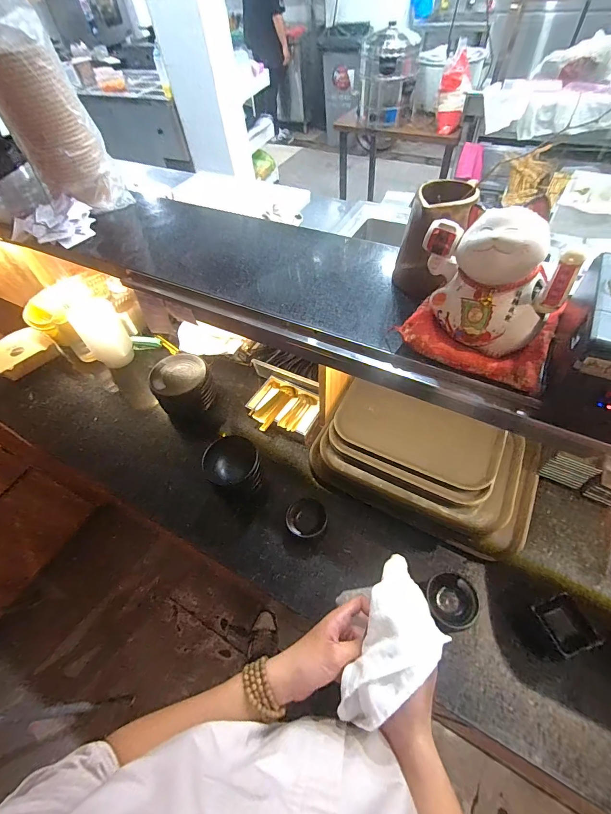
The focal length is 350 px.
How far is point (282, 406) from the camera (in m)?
0.860
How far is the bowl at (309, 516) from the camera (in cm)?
70.8
